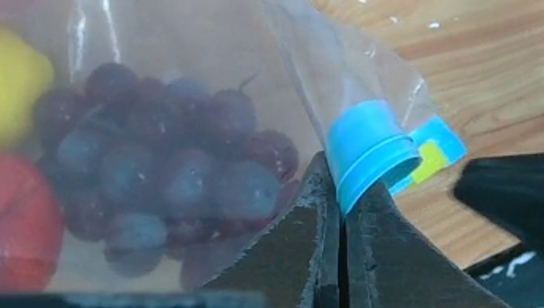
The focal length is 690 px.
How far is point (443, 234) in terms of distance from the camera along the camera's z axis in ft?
1.249

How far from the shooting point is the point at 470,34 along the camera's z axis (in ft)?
1.266

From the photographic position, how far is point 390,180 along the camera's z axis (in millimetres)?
127

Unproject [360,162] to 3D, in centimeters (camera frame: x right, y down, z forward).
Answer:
(1.6, 0.1, 12.3)

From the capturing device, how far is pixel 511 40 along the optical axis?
395 mm

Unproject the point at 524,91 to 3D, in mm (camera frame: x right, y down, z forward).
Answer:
(152, -37, 398)

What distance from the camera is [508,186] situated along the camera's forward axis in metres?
0.206

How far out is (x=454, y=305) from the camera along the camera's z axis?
0.249 ft

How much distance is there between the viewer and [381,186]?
0.401 ft

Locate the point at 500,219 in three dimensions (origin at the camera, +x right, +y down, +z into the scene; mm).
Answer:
(73, 21, 214)

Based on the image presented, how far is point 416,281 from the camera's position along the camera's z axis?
8.4 cm

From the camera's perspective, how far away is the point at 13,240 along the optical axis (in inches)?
9.50
